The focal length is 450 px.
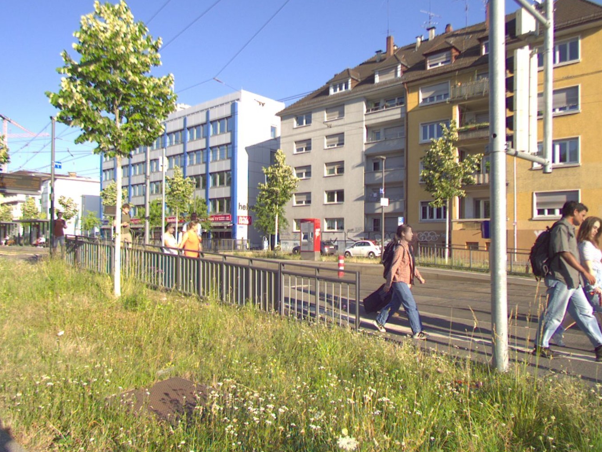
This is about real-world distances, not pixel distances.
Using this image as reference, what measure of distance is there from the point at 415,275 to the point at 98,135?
557cm

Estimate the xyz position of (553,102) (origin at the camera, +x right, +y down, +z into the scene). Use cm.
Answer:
(331, -158, 597)

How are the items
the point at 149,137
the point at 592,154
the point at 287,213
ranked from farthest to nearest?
the point at 287,213 → the point at 592,154 → the point at 149,137

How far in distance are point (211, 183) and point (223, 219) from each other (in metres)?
5.66

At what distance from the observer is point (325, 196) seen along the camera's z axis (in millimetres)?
45726

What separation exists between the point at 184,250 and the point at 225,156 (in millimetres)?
47037

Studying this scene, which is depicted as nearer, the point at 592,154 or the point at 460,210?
the point at 592,154

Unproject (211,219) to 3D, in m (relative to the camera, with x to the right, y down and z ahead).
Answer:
(-11.46, -0.84, 56.88)

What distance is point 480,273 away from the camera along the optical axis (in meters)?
16.5

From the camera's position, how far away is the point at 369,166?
4354 centimetres

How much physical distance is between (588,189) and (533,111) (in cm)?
2706

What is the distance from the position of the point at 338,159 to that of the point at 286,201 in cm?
2003

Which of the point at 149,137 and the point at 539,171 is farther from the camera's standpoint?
the point at 539,171

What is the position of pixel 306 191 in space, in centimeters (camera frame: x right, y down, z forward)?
(54, -360, 4709)

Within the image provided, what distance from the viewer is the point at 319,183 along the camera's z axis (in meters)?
46.0

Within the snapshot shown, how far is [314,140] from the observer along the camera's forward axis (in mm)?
46577

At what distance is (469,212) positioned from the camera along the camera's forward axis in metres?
36.1

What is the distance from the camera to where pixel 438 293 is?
37.9ft

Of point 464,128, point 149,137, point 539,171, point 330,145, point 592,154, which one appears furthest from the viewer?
point 330,145

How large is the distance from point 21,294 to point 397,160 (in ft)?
121

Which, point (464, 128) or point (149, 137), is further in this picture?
point (464, 128)

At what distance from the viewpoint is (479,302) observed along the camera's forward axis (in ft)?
33.2

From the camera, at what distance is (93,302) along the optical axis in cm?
799
